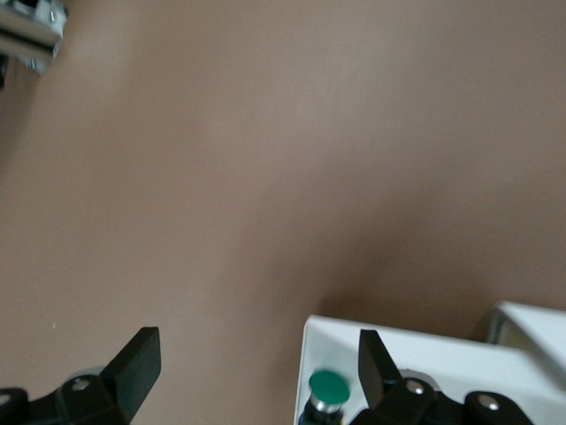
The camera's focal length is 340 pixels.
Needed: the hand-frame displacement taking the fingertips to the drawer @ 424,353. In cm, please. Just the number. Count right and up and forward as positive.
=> [13.1, -7.4, 11.8]
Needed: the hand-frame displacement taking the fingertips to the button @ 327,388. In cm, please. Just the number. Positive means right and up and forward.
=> [5.2, -12.0, 14.0]
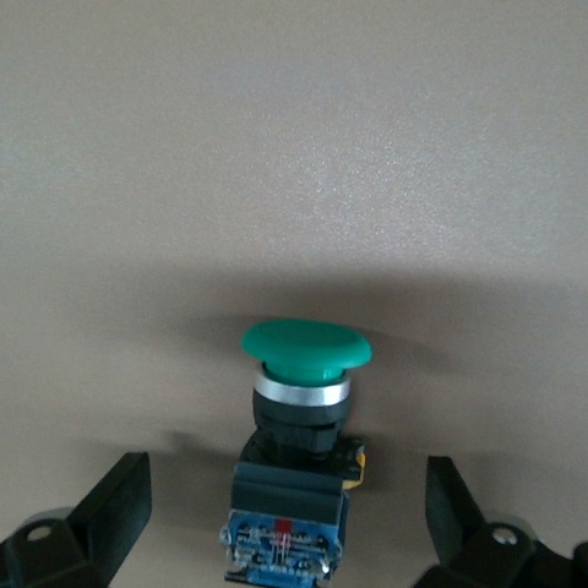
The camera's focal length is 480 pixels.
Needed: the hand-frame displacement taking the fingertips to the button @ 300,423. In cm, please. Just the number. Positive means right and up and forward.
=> [0.4, 2.6, -2.5]
